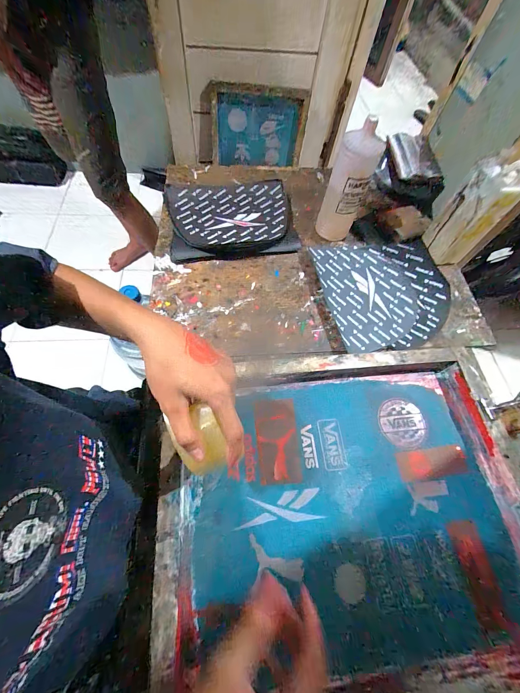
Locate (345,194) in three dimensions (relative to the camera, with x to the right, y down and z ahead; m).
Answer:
(0.178, -0.315, 0.565)

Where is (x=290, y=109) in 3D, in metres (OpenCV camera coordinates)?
(0.147, -1.128, 1.293)

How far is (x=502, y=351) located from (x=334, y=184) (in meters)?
1.217

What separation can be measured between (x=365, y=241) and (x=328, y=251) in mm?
100

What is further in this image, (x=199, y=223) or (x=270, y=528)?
(x=199, y=223)

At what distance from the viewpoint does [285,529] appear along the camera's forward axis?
39.4cm

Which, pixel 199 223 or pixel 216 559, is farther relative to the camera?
pixel 199 223

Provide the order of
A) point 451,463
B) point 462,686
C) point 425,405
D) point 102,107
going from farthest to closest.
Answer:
point 102,107
point 425,405
point 451,463
point 462,686

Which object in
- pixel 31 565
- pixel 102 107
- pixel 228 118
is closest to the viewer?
pixel 31 565

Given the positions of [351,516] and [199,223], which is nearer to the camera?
[351,516]

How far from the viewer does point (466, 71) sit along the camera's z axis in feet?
2.047

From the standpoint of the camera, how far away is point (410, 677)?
12.73 inches

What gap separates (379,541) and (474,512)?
161 mm

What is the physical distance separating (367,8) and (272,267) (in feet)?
4.193

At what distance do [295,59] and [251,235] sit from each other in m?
1.044

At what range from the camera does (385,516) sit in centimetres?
41.1

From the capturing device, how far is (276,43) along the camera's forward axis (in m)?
1.030

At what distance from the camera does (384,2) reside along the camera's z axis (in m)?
1.101

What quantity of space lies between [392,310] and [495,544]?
42.1 cm

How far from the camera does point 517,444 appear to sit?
535 mm

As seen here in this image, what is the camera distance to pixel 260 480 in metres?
0.422

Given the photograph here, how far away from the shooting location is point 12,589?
173 millimetres

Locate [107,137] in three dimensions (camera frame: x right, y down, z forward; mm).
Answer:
(-437, -602, 782)
